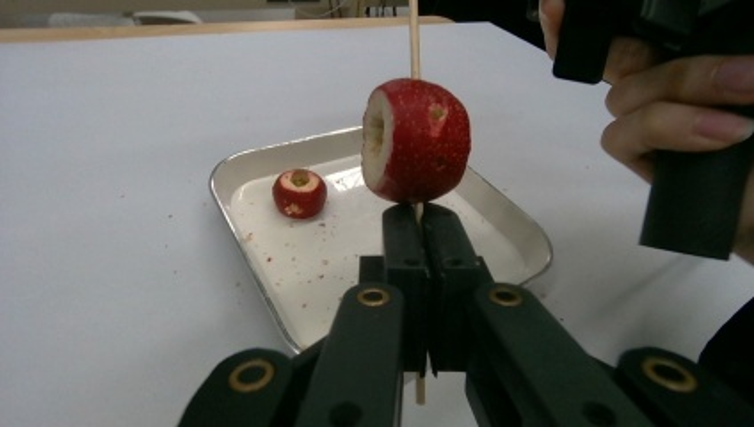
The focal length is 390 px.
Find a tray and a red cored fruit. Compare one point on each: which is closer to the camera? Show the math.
Tray: at (303, 253), depth ≈ 19.7 cm
Red cored fruit: at (417, 127), depth ≈ 8.1 cm
Compare the depths: 8.1 < 19.7
Closer: red cored fruit
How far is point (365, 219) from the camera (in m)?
0.22
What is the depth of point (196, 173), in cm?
23.5
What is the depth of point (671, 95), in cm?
12.1
